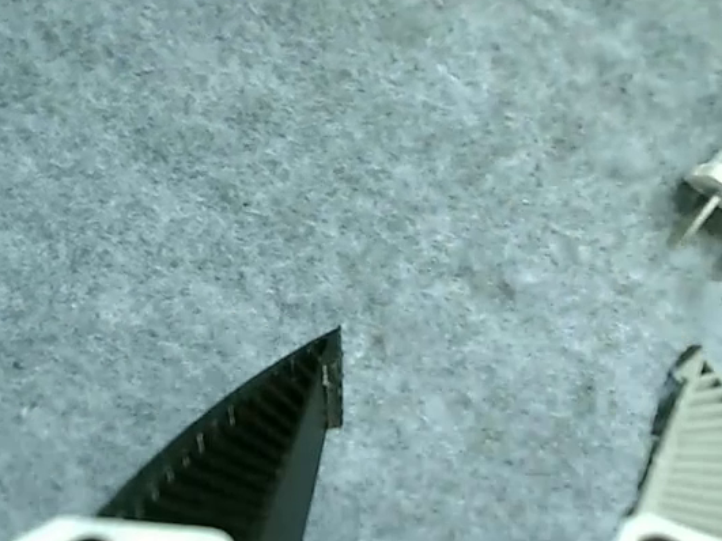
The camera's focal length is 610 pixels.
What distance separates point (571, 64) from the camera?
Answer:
13.3 cm
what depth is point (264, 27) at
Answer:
14.1 cm
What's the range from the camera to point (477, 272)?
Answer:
14.2 cm
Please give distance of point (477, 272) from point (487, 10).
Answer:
5.8 cm
